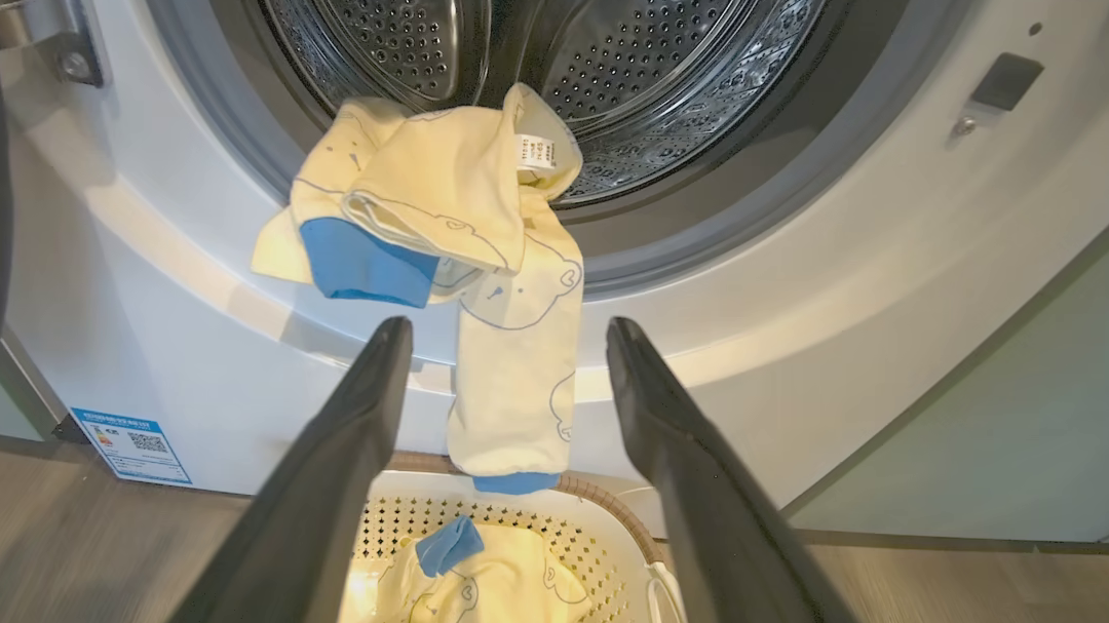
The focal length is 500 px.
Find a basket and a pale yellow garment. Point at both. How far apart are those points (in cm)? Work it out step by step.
Basket: at (419, 495), depth ≈ 40.1 cm
Pale yellow garment: at (506, 597), depth ≈ 39.3 cm
Offset across the image ≈ 10.6 cm
Depth offset = 40.1 - 39.3 = 0.8 cm
Total distance = √(offset across the image² + depth offset²) = √(10.6² + 0.8²) = 10.6 cm
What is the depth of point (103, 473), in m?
0.477
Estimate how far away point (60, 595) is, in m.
0.396
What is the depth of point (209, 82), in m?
0.217
